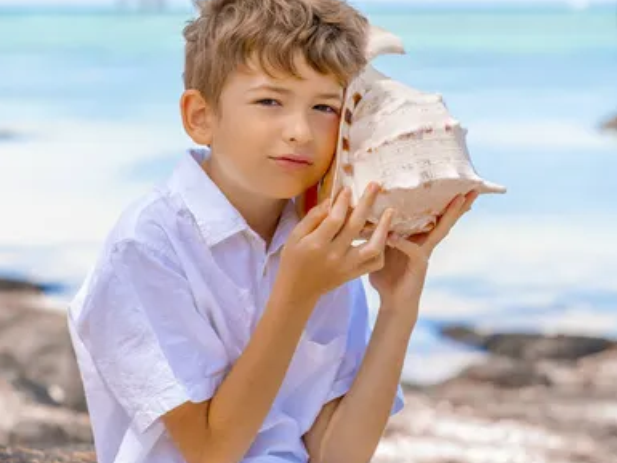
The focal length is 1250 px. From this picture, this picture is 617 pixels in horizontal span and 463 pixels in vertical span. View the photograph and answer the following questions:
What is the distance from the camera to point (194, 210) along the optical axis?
1.47 metres

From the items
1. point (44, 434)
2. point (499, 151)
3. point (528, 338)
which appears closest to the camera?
point (44, 434)

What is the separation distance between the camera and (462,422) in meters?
4.66

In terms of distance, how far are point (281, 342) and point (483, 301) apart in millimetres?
5711

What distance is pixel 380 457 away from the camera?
4.23 m

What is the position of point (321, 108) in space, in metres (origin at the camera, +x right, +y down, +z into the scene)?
(0.02, -0.14, 1.46)

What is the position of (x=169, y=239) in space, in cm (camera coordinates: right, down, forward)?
(-16, 1, 145)

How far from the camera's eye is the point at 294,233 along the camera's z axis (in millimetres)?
1399

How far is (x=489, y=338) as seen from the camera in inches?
230

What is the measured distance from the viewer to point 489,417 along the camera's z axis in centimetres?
474

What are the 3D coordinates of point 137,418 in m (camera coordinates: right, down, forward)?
(-0.19, 0.21, 1.43)

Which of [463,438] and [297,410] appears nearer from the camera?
[297,410]

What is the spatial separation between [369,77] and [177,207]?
0.28 m

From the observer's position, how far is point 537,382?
529 cm

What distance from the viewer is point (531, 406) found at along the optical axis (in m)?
4.97

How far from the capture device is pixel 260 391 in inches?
55.6

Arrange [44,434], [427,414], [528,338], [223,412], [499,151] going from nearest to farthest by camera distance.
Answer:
[223,412]
[44,434]
[427,414]
[528,338]
[499,151]

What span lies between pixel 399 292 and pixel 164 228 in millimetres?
307

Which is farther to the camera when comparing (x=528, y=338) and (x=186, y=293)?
(x=528, y=338)

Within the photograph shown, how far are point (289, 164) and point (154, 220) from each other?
0.56 feet

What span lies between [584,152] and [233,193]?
10.0m

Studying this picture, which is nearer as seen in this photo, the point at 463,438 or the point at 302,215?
the point at 302,215

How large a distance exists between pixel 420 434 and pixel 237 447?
3.13 meters
